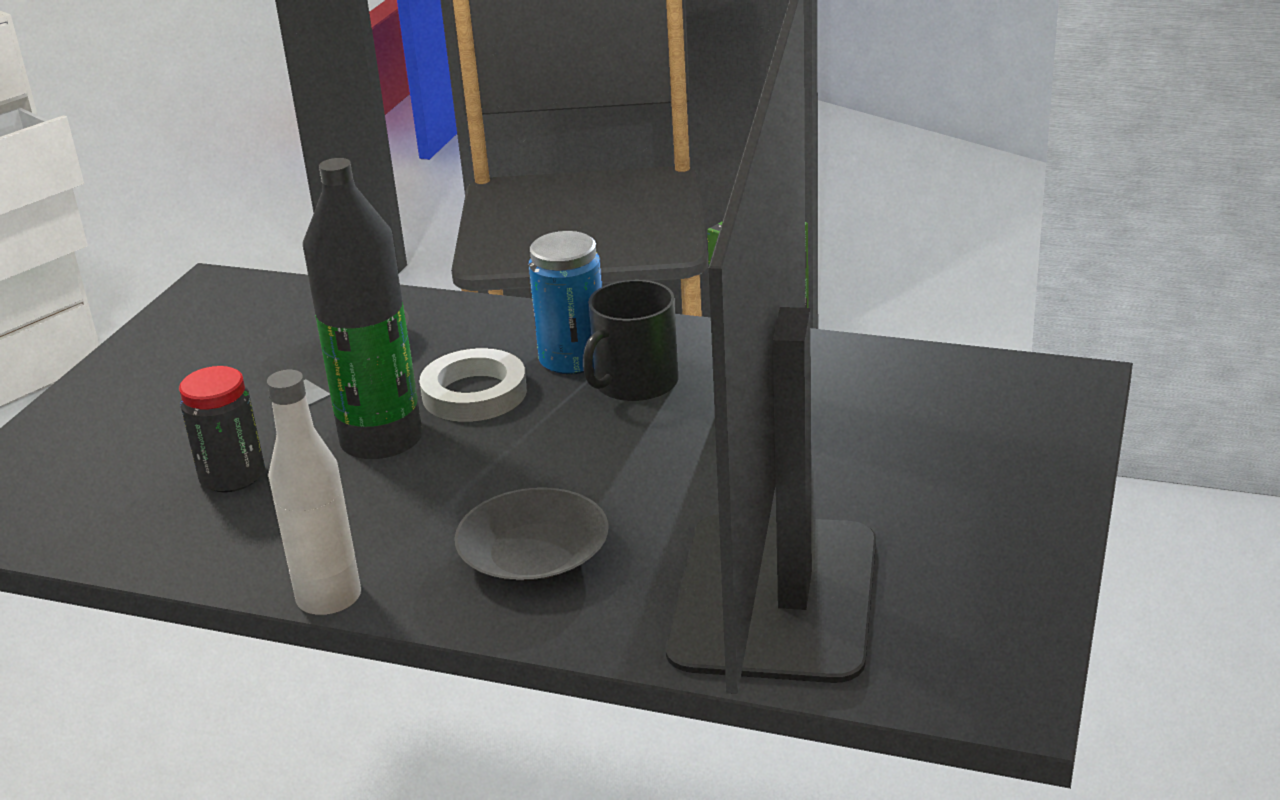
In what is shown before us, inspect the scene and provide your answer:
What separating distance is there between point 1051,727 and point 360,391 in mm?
752

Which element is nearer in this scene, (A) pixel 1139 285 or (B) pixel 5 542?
(B) pixel 5 542

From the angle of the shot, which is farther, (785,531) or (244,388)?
(244,388)

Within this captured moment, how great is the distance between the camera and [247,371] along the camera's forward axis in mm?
1857

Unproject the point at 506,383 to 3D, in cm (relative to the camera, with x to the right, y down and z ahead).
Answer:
(-14.4, -1.8, 175.2)

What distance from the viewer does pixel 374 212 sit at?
1.587m

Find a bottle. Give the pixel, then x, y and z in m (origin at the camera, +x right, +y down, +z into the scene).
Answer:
(310, 504), at (-0.285, 0.091, 1.408)

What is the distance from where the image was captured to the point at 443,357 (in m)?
1.809

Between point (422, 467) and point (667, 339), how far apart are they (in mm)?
293

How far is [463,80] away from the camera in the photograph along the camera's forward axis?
117.03 inches

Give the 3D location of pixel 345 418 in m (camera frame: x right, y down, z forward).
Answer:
(-0.302, 0.019, 1.667)

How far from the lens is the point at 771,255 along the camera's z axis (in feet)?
4.136

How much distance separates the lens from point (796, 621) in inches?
55.38

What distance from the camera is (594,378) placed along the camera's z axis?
171.9cm

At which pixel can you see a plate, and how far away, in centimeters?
[531,533], 155.0 centimeters

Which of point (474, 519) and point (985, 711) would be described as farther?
point (474, 519)

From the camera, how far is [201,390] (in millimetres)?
1597

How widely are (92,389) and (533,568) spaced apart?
25.40 inches

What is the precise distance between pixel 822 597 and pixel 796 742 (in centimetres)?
102.9
